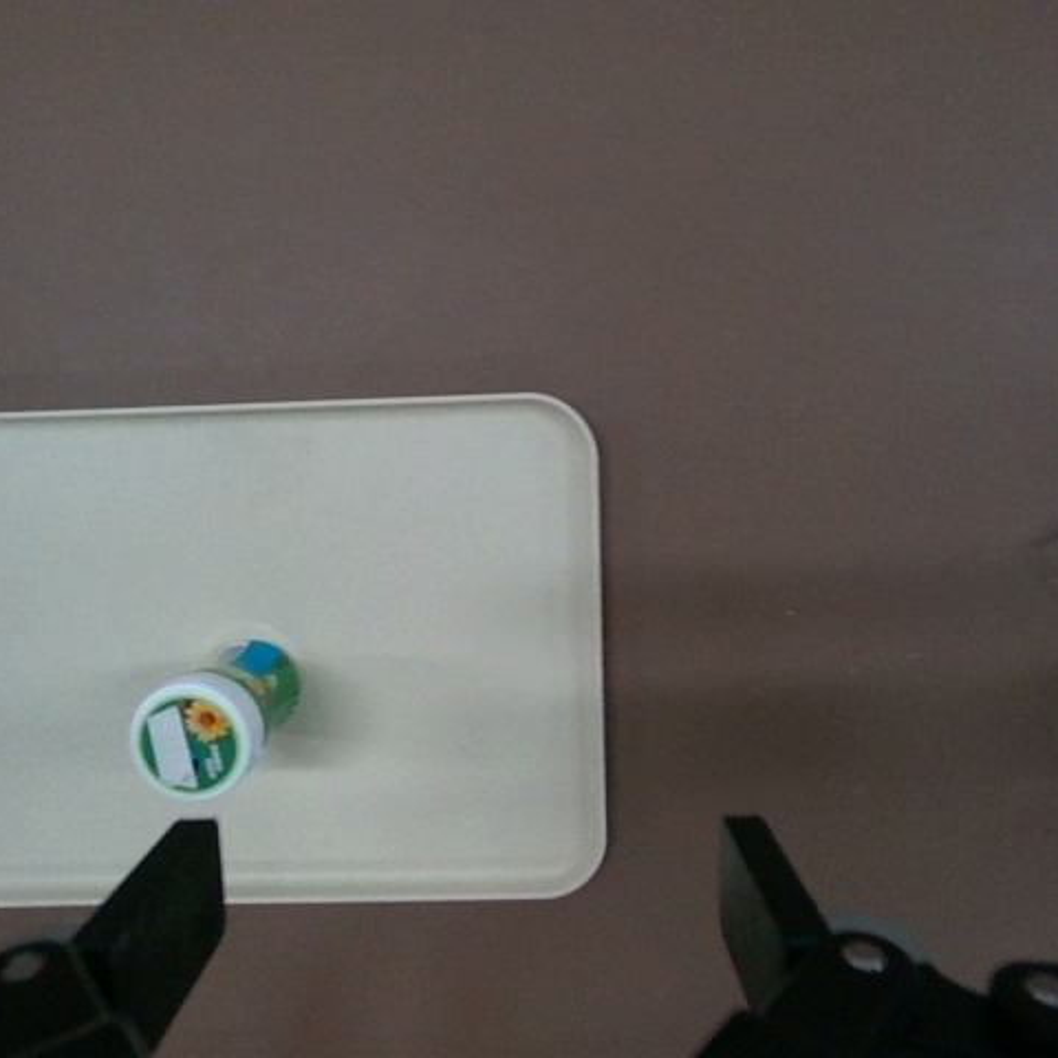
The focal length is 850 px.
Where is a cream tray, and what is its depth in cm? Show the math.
Pixel: (430, 508)
Edge pixels: (222, 406), (239, 902)
Size in the image = √((239 - 222)² + (902 - 406)²) = 496 px
Physical size ≈ 27.2 cm
Depth = focal length · physical size / size in the image = 850 · 27.2 / 496 = 46.6 cm
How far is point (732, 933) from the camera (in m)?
0.126
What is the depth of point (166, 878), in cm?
11.7
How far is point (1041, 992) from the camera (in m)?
0.088
